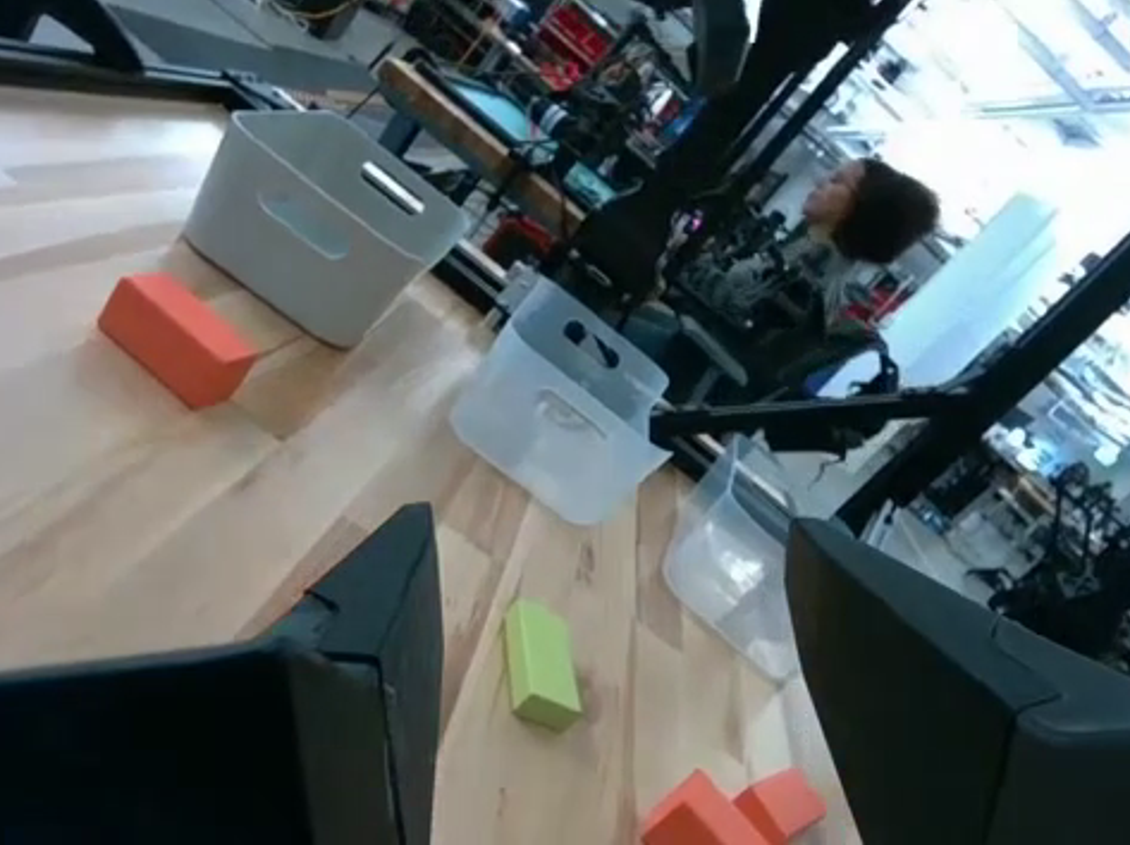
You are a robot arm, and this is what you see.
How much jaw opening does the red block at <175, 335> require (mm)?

40

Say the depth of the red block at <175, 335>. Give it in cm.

35.1

